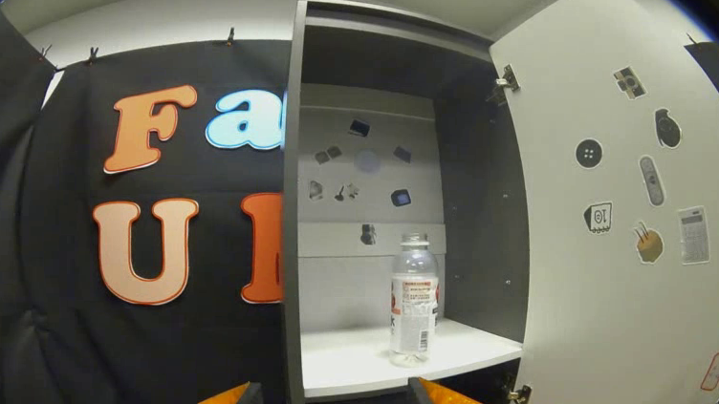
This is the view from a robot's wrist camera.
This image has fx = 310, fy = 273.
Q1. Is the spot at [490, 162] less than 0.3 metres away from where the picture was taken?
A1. No.

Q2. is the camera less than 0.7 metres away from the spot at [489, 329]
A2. Yes.

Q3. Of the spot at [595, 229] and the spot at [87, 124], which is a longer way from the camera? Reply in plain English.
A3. The spot at [87, 124] sits farther back.

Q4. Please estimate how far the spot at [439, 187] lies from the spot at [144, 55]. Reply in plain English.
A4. Close to 1.102 metres.

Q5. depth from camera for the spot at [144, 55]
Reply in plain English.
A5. I'd say 0.776 metres.

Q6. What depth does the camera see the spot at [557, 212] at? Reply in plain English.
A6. Close to 0.370 metres.

